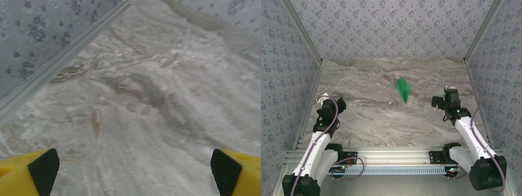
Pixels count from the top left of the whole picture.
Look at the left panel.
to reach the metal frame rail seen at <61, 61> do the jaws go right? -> No.
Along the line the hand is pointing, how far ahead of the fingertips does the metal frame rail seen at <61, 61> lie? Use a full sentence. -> The fingertips would draw even with the metal frame rail seen at <61, 61> after a forward move of 0.248m.
